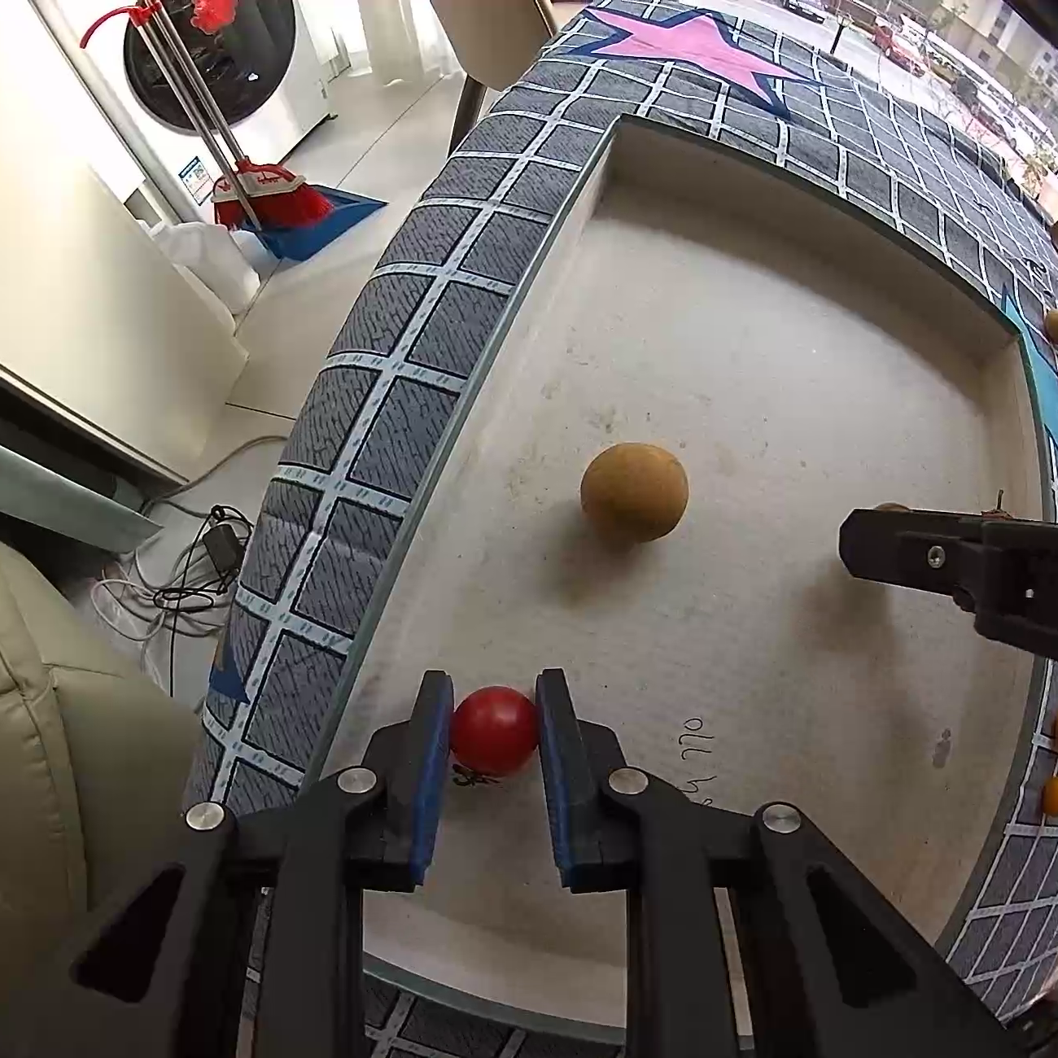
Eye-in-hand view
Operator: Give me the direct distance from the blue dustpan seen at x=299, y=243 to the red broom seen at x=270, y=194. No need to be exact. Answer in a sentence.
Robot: The distance is about 14 cm.
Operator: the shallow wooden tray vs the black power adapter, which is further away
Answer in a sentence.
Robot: My answer is the black power adapter.
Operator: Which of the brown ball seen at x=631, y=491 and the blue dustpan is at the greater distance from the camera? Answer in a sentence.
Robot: The blue dustpan is more distant.
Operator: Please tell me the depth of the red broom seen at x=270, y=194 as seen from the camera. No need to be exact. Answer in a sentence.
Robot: The camera is 68 cm from the red broom seen at x=270, y=194.
